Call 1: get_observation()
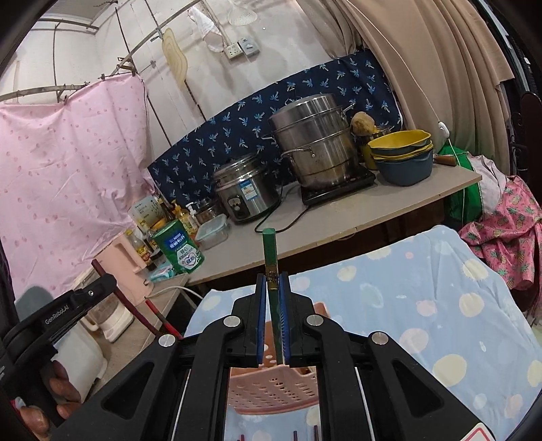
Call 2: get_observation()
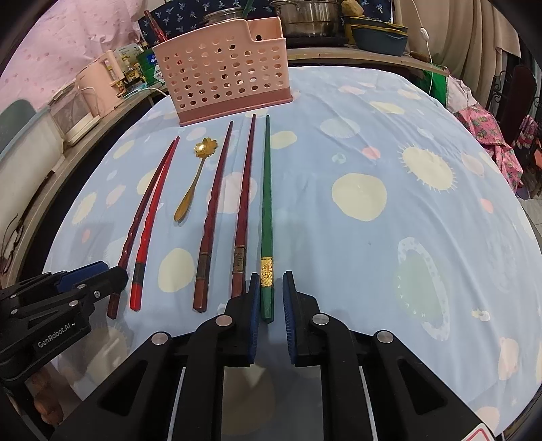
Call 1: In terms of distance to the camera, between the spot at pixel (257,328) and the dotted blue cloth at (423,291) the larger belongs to the dotted blue cloth at (423,291).
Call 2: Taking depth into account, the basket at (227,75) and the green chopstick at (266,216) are 23.2 centimetres apart.
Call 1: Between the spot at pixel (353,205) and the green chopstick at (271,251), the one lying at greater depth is the spot at pixel (353,205).
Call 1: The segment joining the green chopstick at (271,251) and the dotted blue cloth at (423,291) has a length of 33.9 centimetres.
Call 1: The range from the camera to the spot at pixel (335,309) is 36.0 centimetres.
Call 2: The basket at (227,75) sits 23.6 centimetres from the camera.
